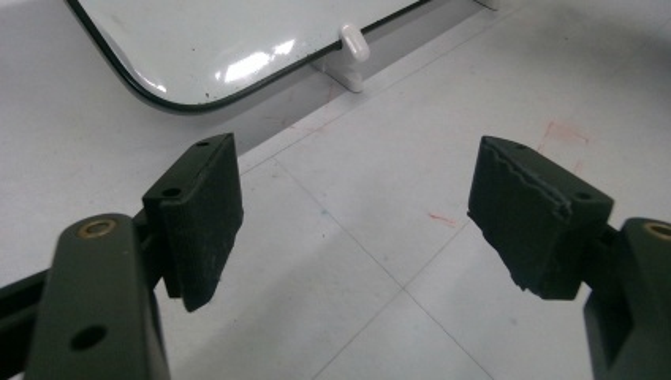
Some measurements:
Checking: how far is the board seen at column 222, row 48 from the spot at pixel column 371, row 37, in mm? 130
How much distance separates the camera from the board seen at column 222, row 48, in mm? 158
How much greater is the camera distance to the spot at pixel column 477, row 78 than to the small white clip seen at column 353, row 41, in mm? 46
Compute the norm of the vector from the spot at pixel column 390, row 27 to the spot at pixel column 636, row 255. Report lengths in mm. 239
